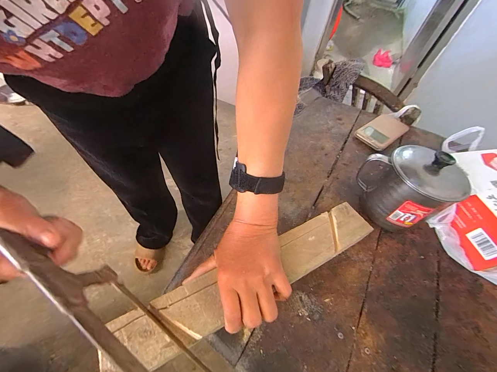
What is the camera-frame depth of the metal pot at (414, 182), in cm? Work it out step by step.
Edge pixels: (361, 207), (454, 159)
Actual span across the line of sight ~ 17.2 cm
Span in pixels = sqrt((454 - 361)**2 + (207 - 159)**2) = 105 px
Focal length ~ 220 px
Distance = focal length * actual span / span in pixels = 220 * 17.2 / 105 = 36.0 cm
